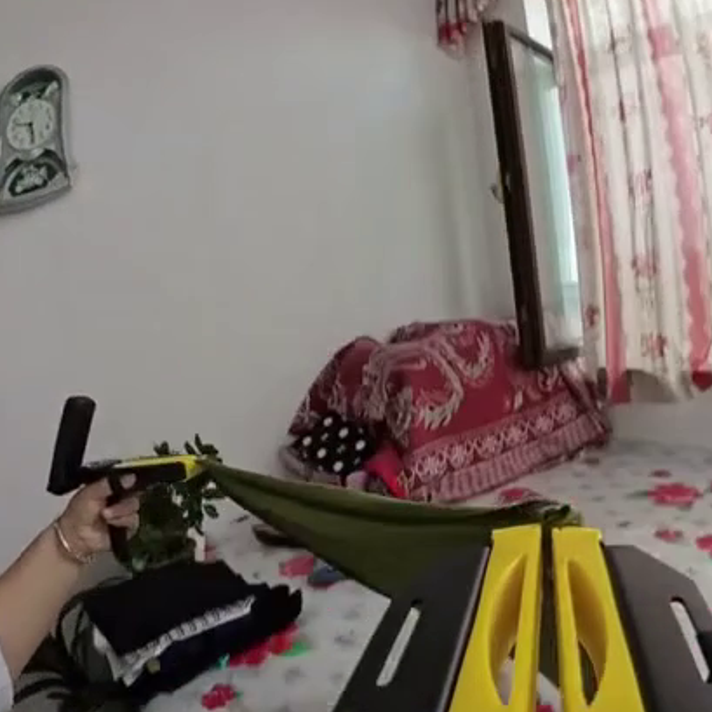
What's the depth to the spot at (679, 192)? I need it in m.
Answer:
2.155
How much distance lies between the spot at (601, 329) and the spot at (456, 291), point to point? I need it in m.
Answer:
0.909
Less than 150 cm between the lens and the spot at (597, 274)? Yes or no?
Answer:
no
